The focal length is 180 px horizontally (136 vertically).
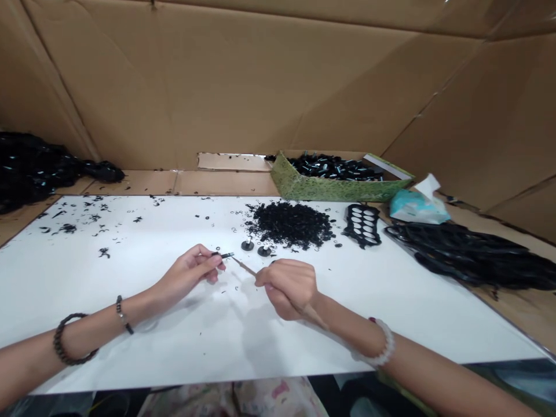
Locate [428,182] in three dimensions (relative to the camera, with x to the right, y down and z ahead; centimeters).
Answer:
(32.0, -7.8, 52.7)

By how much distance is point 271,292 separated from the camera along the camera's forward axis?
208 millimetres

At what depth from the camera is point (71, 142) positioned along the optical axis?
35.6 centimetres

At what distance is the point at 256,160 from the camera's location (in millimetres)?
753

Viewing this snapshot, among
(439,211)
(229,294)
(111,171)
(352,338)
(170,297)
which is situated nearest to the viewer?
(170,297)

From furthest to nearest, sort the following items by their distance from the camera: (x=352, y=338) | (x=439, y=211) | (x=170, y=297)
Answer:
(x=439, y=211), (x=352, y=338), (x=170, y=297)

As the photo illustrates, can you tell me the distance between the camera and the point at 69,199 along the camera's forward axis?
1.069 ft

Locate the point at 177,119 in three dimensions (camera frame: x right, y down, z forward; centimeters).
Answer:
(-25.5, -31.1, 42.3)

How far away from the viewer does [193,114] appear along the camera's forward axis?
1.415ft

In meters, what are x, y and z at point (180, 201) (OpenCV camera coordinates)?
(-0.249, -0.024, 0.428)

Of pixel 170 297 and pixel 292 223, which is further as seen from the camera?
pixel 292 223

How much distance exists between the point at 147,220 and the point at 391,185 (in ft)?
1.995

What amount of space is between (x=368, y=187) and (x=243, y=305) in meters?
0.463

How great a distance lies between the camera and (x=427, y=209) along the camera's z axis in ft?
1.811

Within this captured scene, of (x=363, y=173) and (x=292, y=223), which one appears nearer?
(x=292, y=223)

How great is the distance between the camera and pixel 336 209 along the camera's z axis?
570 mm

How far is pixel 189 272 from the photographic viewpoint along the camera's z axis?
225mm

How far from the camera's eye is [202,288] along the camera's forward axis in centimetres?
26.9

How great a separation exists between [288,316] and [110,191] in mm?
524

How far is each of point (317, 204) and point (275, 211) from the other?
167 mm

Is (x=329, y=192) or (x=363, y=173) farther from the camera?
(x=363, y=173)

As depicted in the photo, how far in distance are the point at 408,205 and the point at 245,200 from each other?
15.10 inches

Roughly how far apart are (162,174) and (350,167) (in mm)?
555
